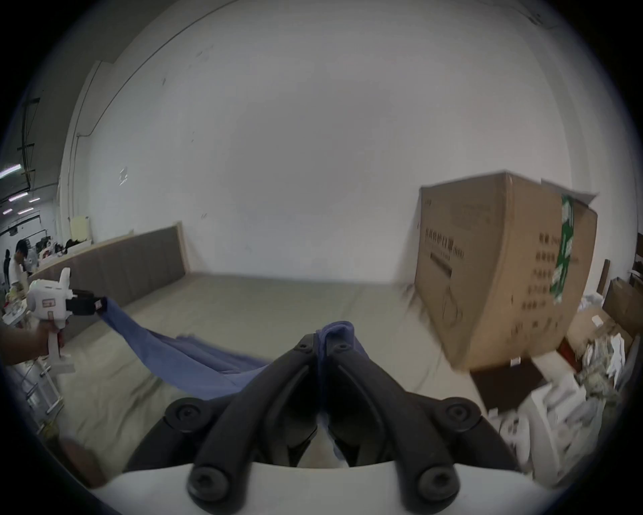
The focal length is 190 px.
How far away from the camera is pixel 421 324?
597mm

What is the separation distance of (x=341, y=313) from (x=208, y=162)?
1.15 meters

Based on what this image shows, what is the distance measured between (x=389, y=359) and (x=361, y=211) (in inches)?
26.31

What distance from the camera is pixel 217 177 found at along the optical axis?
96.9 centimetres

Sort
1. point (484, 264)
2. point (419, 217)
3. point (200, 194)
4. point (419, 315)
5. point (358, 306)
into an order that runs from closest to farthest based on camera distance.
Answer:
point (484, 264) < point (419, 315) < point (358, 306) < point (419, 217) < point (200, 194)

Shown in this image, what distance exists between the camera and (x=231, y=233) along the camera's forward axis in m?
1.05

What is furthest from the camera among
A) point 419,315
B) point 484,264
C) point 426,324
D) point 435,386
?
point 419,315

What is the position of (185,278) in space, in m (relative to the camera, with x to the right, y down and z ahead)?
(-0.907, 0.138, 1.053)

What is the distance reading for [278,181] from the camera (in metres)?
0.92

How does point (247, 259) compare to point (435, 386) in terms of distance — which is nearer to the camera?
point (435, 386)

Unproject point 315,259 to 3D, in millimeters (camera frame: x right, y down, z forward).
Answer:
(-32, 10, 1005)

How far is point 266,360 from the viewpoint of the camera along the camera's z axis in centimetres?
46.5

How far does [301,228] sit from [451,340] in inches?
32.20

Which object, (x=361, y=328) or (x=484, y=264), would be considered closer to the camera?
(x=484, y=264)

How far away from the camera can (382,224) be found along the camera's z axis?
2.928 ft

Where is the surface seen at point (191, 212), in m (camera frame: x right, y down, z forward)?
(-0.879, -0.304, 1.071)

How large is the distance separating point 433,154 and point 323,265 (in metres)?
0.81

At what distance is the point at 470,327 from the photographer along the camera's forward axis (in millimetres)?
336

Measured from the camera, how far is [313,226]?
3.140 feet

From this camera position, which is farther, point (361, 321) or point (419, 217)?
point (419, 217)

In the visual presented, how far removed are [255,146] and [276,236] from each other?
1.703ft

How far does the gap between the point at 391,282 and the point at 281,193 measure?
0.74 meters

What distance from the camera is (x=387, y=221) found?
0.88m
